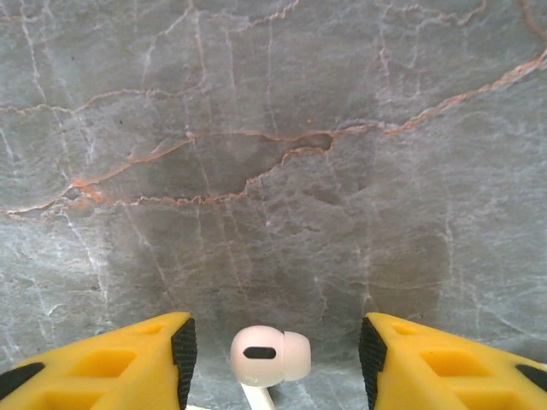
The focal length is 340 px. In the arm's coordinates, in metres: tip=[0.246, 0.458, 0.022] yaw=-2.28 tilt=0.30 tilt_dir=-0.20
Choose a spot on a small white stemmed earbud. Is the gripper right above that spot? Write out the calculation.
Small white stemmed earbud: pixel (267, 355)
Spot straight below the gripper: (278, 327)
Error right in the image ≈ -0.002 m
Error up in the image ≈ -0.004 m
Image right, in the arm's axes = (cos(yaw), sin(yaw)) = (cos(-2.28), sin(-2.28)) = (-0.651, -0.759)
Image up, in the arm's axes = (-sin(yaw), cos(yaw)) = (0.759, -0.651)
Move = error right · image right + error up · image up = -0.002 · (-0.651, -0.759) + (-0.004) · (0.759, -0.651) = (-0.002, 0.004) m
Target = tip + move = (0.246, 0.458) + (-0.002, 0.004) = (0.244, 0.462) m
Distance to move = √((-0.002)² + 0.004²) = 0.004 m
Lined up (within 0.02 m)? 0.004 < 0.02, so yes
